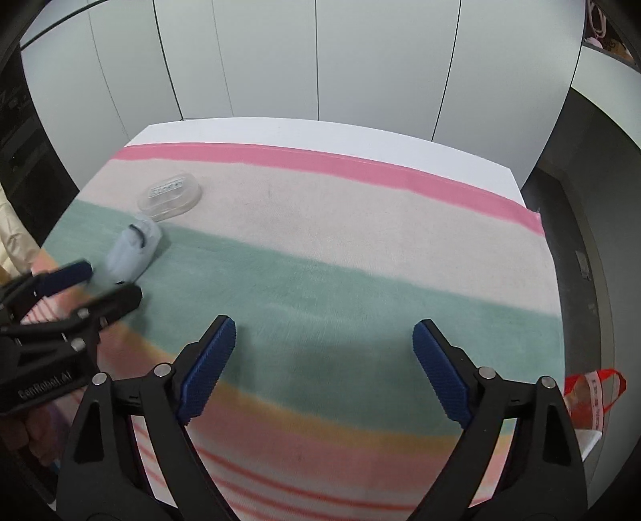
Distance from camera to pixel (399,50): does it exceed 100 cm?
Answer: no
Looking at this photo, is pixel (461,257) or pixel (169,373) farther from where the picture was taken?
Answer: pixel (461,257)
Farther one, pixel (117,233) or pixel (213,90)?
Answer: pixel (213,90)
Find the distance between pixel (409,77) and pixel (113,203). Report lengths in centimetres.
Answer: 88.4
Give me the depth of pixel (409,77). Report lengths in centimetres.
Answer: 64.8
